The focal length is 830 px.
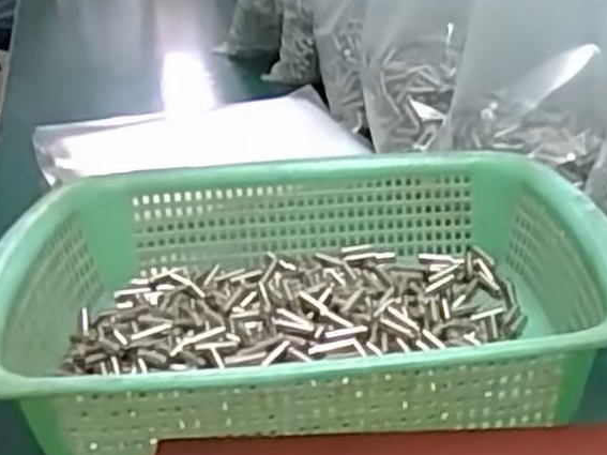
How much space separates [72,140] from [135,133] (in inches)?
1.98

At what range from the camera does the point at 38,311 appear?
1.425 feet

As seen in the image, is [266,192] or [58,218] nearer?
[58,218]

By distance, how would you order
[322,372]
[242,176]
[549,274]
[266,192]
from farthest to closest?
[266,192]
[242,176]
[549,274]
[322,372]

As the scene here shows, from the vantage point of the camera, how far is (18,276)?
424 mm

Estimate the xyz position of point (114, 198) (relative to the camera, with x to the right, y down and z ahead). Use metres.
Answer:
(-0.114, -0.018, 0.521)

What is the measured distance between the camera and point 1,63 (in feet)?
8.63

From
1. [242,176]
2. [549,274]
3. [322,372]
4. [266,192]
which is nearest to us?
[322,372]

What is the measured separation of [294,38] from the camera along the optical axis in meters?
0.90

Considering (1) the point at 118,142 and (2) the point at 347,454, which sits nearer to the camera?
(2) the point at 347,454

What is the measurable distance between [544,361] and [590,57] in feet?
0.87

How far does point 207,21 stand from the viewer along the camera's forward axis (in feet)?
4.98

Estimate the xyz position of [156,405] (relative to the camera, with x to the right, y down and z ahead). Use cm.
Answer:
(-5.8, 7.1, 34.2)

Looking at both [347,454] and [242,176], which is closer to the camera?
[347,454]

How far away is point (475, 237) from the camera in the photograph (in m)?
0.53

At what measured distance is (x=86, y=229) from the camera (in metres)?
0.50

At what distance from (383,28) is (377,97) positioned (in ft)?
0.24

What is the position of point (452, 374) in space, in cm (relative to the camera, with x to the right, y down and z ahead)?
(6.3, 6.2, 34.4)

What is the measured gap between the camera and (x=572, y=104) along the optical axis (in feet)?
1.86

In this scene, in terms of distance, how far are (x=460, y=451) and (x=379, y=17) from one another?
47.3cm

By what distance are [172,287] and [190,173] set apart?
0.229 ft

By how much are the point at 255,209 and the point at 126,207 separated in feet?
0.52

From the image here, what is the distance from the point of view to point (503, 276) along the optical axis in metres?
0.50
